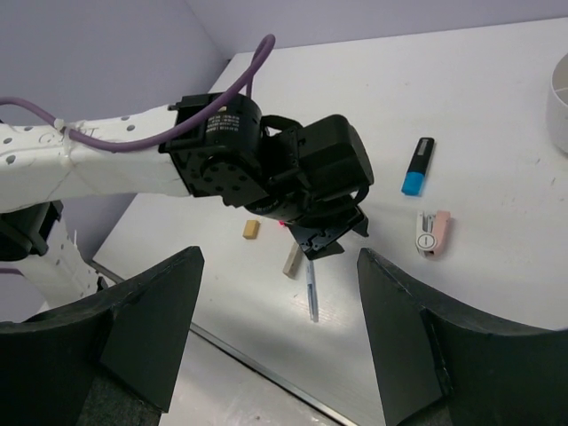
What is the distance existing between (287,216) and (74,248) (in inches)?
11.99

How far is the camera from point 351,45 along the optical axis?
793 mm

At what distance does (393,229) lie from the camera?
508mm

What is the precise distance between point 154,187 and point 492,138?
0.476m

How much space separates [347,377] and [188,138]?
0.346 m

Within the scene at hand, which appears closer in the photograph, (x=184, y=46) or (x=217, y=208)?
(x=217, y=208)

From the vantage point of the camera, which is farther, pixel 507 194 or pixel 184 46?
pixel 184 46

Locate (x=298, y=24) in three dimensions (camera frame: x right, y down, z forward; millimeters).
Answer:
(16, -450, 837)

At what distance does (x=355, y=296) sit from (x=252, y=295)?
0.171 m

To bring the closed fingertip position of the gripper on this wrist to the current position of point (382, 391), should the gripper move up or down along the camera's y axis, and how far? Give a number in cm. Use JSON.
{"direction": "down", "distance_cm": 3.9}

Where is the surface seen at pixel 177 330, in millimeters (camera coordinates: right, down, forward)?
(-40, 42, 120)

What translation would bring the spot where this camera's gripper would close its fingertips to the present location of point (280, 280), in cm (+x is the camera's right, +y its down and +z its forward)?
(-1.2, 9.1, 40.2)

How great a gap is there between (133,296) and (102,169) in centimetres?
22.8

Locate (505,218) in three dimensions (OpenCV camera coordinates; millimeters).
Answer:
(275, 11, 444)

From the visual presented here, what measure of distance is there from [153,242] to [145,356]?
0.699 meters

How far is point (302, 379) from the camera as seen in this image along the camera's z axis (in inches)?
17.96

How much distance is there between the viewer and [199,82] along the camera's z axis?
101.7 cm

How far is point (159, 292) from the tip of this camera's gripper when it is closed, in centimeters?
5.7

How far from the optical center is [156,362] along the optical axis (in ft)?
0.334

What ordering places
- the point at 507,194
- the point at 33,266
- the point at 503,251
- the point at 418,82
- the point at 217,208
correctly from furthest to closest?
the point at 217,208 → the point at 418,82 → the point at 507,194 → the point at 503,251 → the point at 33,266

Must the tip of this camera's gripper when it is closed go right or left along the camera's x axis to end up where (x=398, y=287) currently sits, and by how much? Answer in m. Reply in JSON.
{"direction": "right", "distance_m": 0.036}

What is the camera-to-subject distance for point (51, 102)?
73.5 centimetres

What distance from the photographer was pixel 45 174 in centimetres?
28.0

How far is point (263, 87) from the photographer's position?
2.837 feet

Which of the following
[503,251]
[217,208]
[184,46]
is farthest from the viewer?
[184,46]

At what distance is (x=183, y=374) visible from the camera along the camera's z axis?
534 millimetres

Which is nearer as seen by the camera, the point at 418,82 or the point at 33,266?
the point at 33,266
